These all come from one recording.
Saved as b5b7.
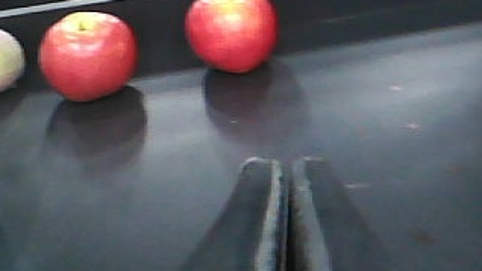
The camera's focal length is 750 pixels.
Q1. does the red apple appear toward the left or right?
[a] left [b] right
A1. a

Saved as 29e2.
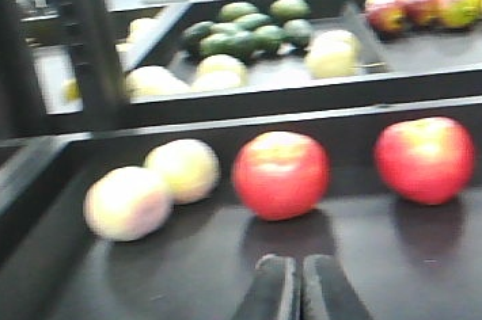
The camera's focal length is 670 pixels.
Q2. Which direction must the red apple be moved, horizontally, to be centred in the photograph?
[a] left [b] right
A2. a

